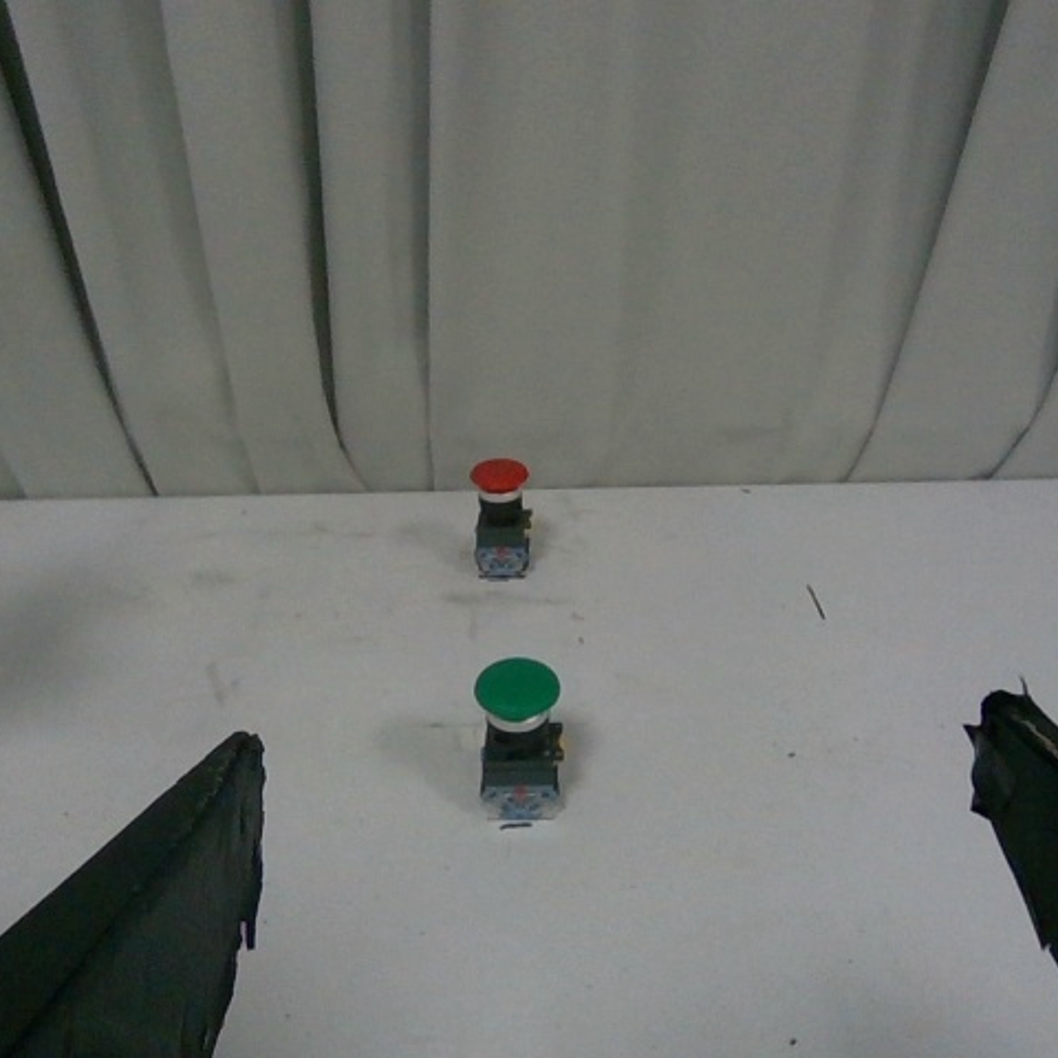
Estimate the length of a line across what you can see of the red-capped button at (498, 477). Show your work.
True span ≈ 3.8 cm
Edge pixels: (470, 477), (527, 477)
Span in the image = 527 − 470 = 57 px
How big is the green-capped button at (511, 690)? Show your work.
True span ≈ 3.6 cm
Edge pixels: (481, 704), (552, 673)
Span in the image = √((552 − 481)² + (704 − 673)²) = 77 px
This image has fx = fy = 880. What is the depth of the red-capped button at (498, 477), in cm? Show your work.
Depth = focal length × true span / span in the image = 880 × 3.8 / 57 = 58.7 cm
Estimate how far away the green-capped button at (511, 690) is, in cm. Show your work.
Depth = focal length × true span / span in the image = 880 × 3.6 / 77 = 41.1 cm
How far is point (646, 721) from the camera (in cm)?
48.1
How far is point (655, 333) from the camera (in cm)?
62.2
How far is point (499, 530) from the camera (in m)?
0.587
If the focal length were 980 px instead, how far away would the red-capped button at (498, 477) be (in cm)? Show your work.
Depth = focal length × true span / span in the image = 980 × 3.8 / 57 = 65.3 cm
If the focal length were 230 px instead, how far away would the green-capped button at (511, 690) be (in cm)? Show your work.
Depth = focal length × true span / span in the image = 230 × 3.6 / 77 = 10.8 cm
